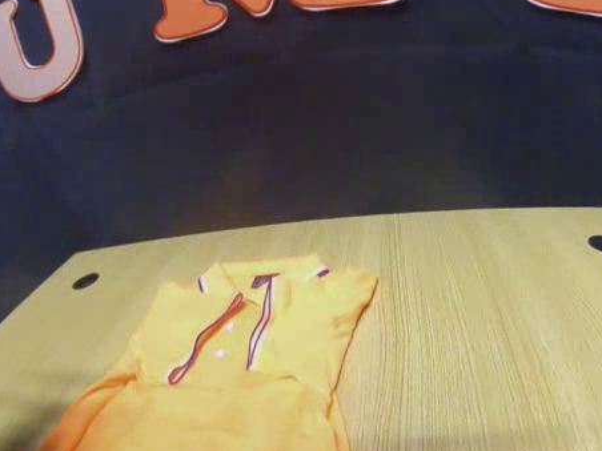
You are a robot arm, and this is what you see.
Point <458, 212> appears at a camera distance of 25.8 inches.
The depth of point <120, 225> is 31.0 inches.
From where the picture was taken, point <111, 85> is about 24.6 inches away.
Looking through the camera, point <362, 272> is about 19.5 inches away.
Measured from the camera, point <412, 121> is 23.4 inches away.
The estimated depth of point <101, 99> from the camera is 25.3 inches.
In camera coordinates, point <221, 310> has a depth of 18.4 inches.
